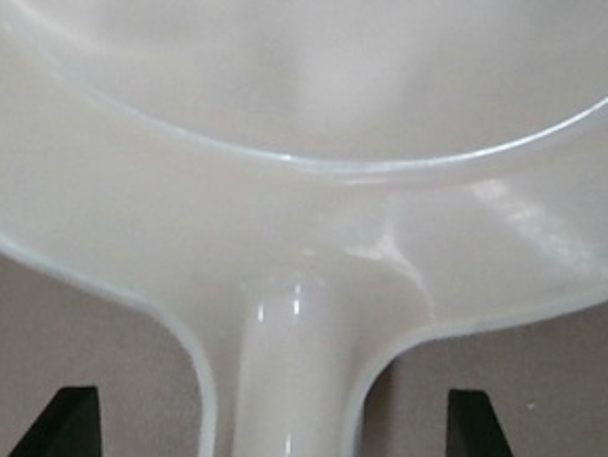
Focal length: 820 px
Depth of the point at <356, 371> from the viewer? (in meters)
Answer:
0.154 meters.
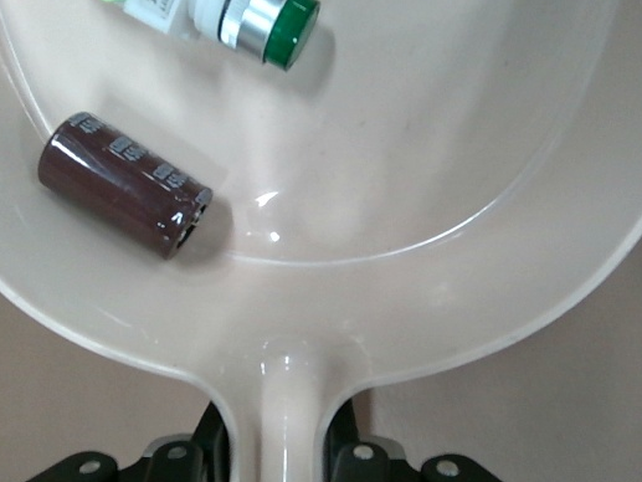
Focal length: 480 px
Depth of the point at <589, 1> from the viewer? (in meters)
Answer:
0.152 meters.
